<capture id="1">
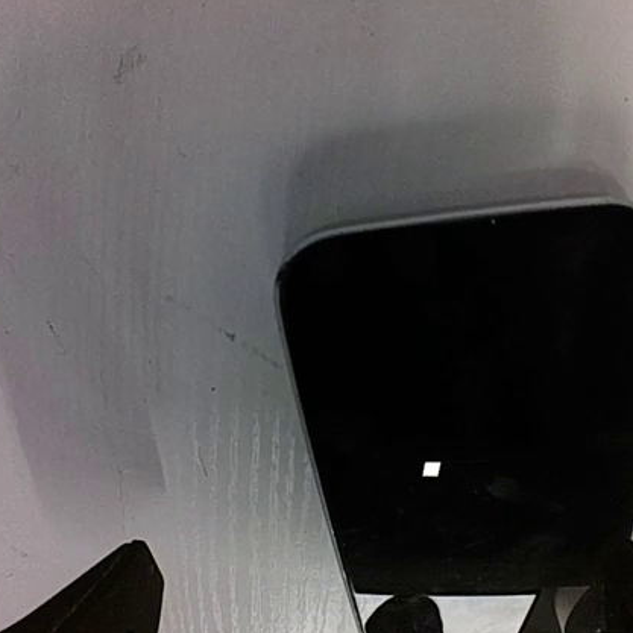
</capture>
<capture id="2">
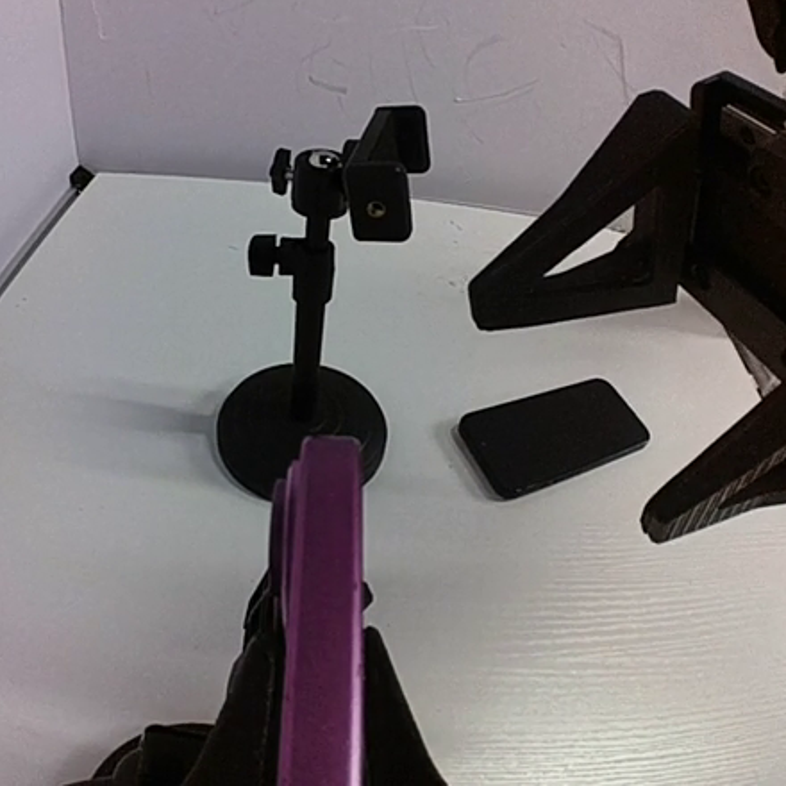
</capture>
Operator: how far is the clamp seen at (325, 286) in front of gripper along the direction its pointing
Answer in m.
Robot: 0.24
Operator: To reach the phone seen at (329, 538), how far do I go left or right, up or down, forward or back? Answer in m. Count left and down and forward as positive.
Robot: [0.00, -0.04, -0.01]
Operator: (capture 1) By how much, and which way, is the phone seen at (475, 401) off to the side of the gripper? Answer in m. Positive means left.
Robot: -0.02
